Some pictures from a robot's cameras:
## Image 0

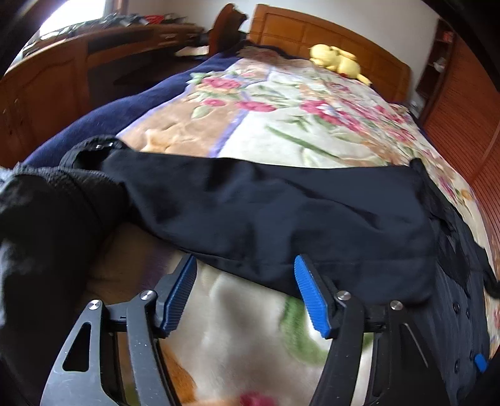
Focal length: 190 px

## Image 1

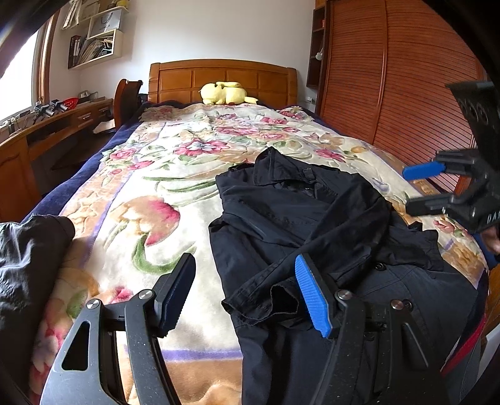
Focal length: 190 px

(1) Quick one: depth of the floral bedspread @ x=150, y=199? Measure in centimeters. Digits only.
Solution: 37.0
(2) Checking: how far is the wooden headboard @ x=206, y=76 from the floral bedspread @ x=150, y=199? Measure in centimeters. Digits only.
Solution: 151.1
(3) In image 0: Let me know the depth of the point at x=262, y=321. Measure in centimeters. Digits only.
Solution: 11.3
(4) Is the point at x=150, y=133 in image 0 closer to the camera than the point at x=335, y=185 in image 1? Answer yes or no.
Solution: yes
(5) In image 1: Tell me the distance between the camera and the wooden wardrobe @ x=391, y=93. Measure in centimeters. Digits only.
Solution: 70.7
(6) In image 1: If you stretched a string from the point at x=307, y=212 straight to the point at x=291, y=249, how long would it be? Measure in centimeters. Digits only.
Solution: 9.8
